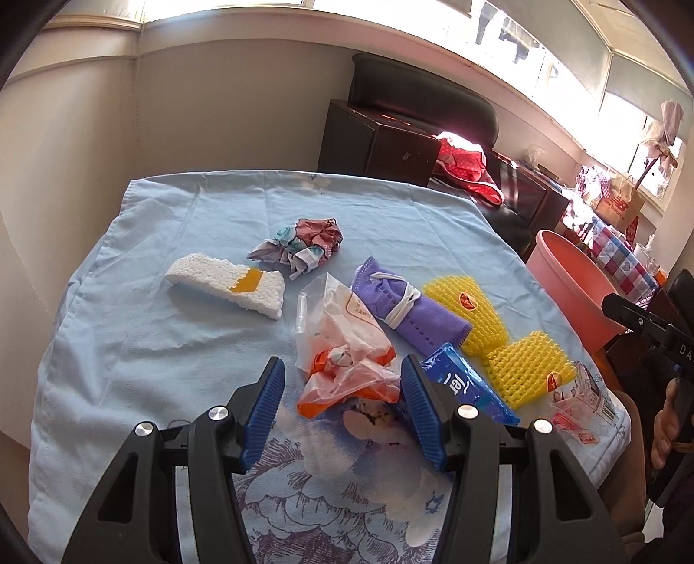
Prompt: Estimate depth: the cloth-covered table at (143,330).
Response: Roughly 0.145 m.

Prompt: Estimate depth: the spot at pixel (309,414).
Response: Roughly 0.116 m.

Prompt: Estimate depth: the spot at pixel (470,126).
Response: Roughly 1.011 m.

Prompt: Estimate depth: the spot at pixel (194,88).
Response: Roughly 0.763 m.

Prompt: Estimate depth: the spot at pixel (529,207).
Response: Roughly 0.839 m.

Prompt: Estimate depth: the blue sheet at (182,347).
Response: Roughly 0.146 m.

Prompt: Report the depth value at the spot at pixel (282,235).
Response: Roughly 0.204 m.

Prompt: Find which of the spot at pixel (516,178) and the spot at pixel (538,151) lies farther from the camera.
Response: The spot at pixel (538,151).

